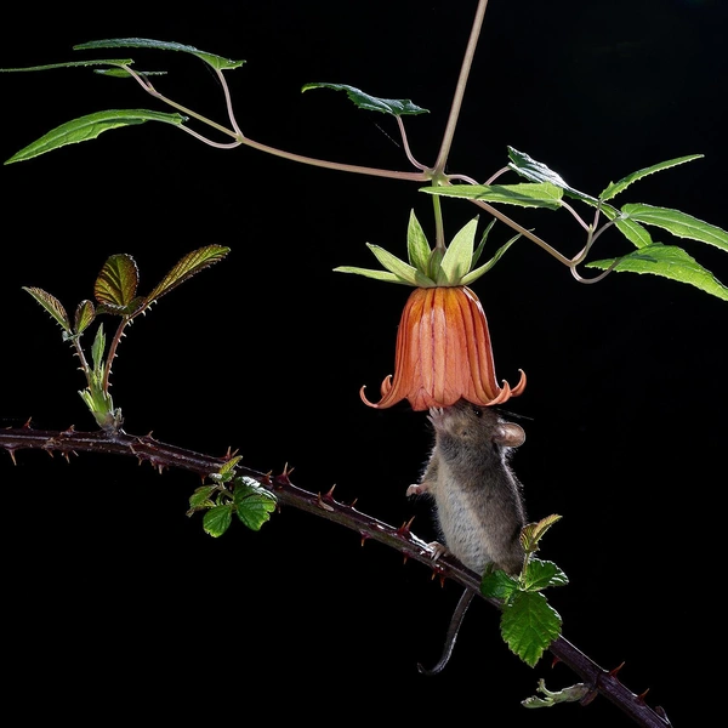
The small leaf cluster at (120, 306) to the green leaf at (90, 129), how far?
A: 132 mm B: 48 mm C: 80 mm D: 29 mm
C
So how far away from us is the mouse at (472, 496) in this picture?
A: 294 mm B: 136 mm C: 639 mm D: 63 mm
C
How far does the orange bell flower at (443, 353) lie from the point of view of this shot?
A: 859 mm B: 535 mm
B
